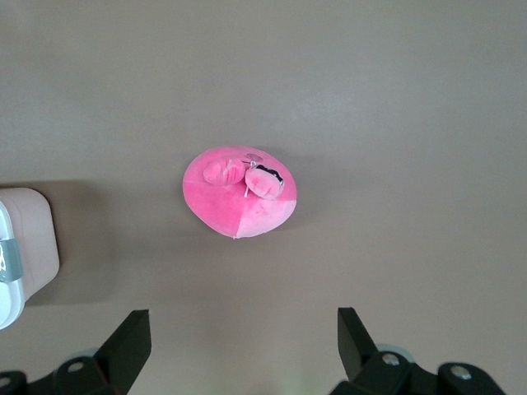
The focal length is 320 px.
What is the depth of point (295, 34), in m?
0.552
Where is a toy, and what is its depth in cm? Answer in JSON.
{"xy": [240, 193], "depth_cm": 45.6}
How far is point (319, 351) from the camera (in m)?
0.662
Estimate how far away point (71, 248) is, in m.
0.636
